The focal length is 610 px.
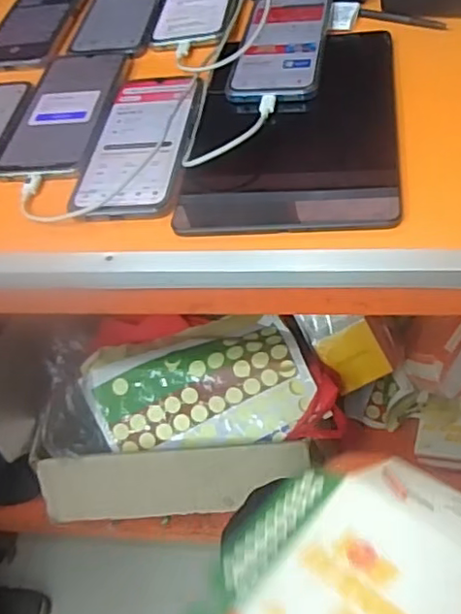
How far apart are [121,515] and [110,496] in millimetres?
36

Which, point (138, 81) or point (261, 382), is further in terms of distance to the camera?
point (261, 382)

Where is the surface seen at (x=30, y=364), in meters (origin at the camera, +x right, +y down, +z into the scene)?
(-0.283, 0.079, 0.945)

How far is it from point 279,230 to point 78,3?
43.2 centimetres

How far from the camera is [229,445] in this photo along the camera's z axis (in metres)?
0.920

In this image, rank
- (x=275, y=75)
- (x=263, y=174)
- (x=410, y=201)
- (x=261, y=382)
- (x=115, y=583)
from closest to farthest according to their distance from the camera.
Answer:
(x=410, y=201) < (x=263, y=174) < (x=275, y=75) < (x=261, y=382) < (x=115, y=583)

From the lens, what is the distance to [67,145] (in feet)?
1.721

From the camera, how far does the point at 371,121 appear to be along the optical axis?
482 mm

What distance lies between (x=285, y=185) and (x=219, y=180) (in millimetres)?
51

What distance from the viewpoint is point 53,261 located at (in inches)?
18.17

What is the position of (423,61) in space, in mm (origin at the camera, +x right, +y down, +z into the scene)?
(173, -220, 513)

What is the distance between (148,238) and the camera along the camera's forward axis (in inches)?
17.73

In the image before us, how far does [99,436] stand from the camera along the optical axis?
3.112 ft

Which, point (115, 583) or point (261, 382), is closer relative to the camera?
point (261, 382)

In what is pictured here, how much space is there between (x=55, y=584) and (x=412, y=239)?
1021 mm

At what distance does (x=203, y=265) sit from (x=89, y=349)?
0.598 metres

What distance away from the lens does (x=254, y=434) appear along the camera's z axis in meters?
0.919

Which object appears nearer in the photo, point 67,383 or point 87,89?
point 87,89

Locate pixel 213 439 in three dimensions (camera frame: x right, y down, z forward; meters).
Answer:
(-0.020, 0.191, 0.921)

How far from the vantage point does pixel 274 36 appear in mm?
553

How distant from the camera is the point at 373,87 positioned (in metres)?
0.509

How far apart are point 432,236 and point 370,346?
497mm

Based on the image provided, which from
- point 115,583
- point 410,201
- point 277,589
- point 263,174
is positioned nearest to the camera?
point 277,589
